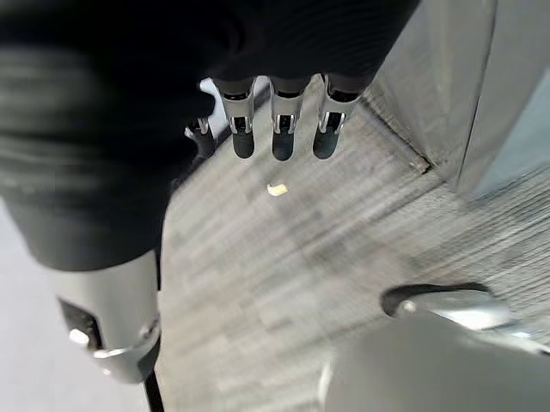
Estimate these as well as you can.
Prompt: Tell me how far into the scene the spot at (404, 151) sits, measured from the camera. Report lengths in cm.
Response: Close to 60.0 cm.

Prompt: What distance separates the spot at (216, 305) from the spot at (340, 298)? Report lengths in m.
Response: The distance is about 0.453 m.

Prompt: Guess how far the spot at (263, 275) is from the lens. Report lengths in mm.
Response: 820 mm.

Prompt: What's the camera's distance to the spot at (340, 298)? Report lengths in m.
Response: Estimated at 0.676 m.

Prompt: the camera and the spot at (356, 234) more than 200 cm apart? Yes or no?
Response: no

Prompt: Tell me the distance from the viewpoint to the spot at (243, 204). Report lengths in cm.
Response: The camera is 87.0 cm from the spot at (243, 204).

